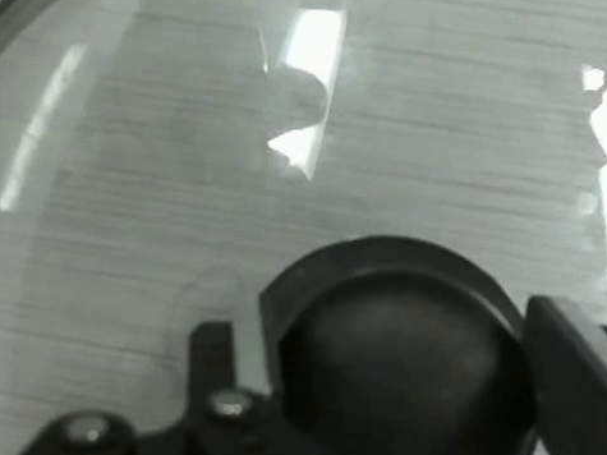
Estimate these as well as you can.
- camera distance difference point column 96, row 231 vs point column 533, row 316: 2.0 inches
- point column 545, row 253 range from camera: 8.5 inches
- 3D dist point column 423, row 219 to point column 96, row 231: 3.0 inches
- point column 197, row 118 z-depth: 8.8 inches
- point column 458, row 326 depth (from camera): 6.6 inches
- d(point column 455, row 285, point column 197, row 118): 3.3 inches
